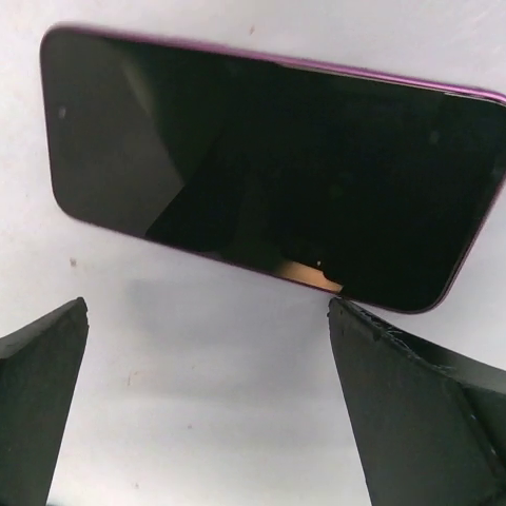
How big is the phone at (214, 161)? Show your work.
Real size: about 15.6 cm
Edge pixels: (47, 133), (489, 209)
Size in the image = sqrt((489 - 47)^2 + (209 - 133)^2) = 448 px
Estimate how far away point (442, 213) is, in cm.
12.3
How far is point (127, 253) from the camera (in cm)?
17.9
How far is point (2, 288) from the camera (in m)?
0.222
